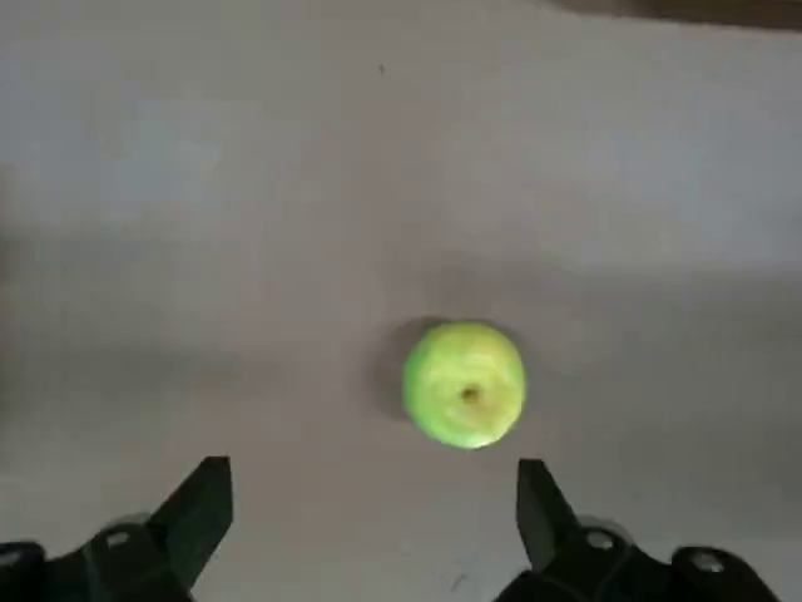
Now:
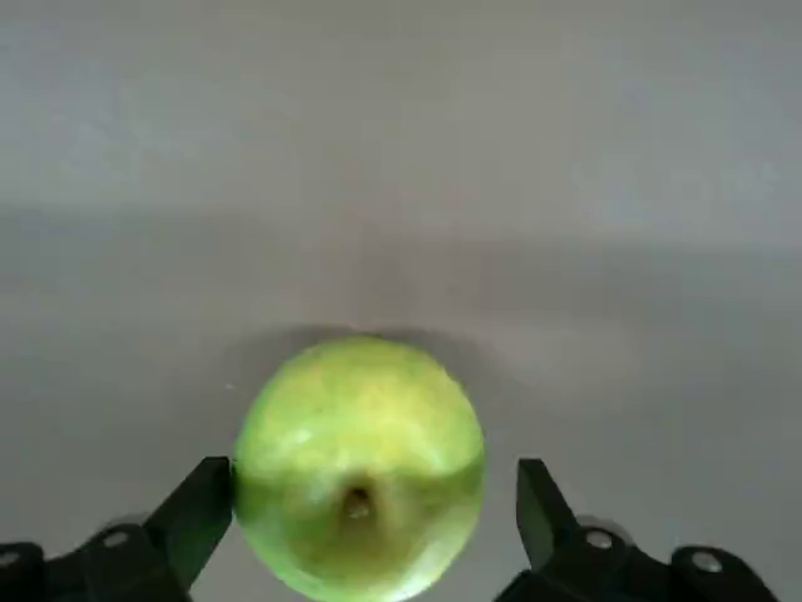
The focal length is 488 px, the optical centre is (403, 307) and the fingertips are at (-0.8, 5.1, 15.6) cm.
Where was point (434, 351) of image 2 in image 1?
[499, 329]
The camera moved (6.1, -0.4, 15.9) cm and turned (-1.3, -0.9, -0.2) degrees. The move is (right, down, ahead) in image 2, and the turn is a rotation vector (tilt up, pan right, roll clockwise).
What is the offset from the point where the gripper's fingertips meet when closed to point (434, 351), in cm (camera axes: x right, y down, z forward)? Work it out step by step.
In image 1: (499, 329)
Lens distortion: small
With the camera's turn undone = (499, 329) rotated by (1.3, 0.9, 0.2) degrees = (507, 318)
Disparity in x = 507 − 434 = 73 px
Pixels from centre = 507 − 403 = 104 px
Depth = (focal length × move right − pixels from centre × move ahead) / disparity = (488 × 6.1 − 104 × 15.9) / 73 = (2976.8 − 1653.6) / 73 = 1323.2 / 73 = 18.1 cm
Right of the camera = (x − centre x) × depth / focal length = (434 − 403) × 18.1 / 488 = 1.1 cm
Down from the camera = (y − centre y) × depth / focal length = (351 − 307) × 18.1 / 488 = 1.6 cm
Offset = (right, down, depth) − fingertips = (1.1, 1.6, 18.1) − (-0.8, 5.1, 15.6) = (1.9, -3.5, 2.5) cm
Between the fingers? no
